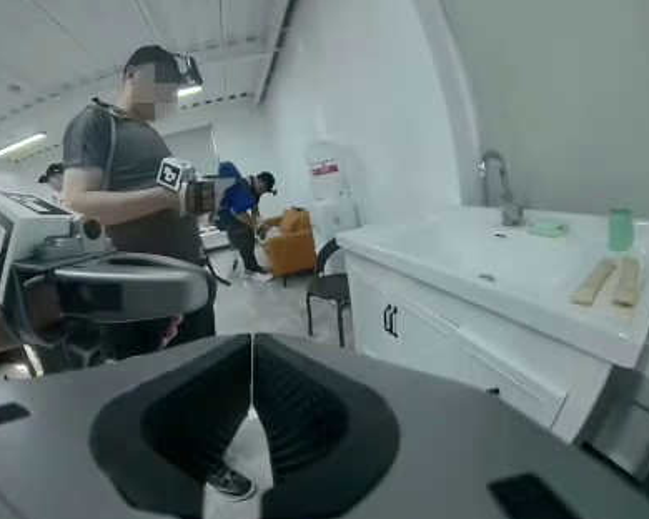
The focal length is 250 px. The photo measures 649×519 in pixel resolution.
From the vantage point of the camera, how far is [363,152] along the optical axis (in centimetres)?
155.9

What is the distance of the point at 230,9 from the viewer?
1.460 metres

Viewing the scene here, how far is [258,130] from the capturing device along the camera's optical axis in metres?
3.190

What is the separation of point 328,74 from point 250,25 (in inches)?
51.68

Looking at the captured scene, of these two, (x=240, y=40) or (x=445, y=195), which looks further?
(x=240, y=40)

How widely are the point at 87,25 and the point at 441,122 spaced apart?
2.686 metres

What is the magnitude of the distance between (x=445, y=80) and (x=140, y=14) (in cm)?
233.9

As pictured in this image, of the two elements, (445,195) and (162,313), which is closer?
(162,313)

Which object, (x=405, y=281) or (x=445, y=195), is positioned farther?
(x=445, y=195)

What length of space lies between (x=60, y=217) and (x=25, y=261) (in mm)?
48

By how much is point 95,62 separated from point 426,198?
3.159 metres

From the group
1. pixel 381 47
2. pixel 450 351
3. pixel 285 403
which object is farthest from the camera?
pixel 381 47

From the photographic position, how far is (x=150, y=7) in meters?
1.046

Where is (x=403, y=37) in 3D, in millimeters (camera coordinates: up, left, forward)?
(976, -432, 900)

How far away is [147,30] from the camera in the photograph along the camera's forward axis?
128.2 cm

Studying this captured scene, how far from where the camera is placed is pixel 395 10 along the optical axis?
33.18 inches

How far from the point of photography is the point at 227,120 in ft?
9.834

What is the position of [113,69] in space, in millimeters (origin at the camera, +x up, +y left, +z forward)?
(1992, 2169, 1553)

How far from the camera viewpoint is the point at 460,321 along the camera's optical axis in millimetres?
638

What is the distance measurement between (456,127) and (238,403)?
1.203m

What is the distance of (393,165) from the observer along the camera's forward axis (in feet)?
4.445

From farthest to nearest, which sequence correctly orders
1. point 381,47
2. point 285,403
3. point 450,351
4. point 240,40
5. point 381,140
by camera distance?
1. point 240,40
2. point 381,140
3. point 381,47
4. point 450,351
5. point 285,403

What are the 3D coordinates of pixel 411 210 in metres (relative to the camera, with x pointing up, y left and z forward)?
(0.248, -0.474, 1.353)
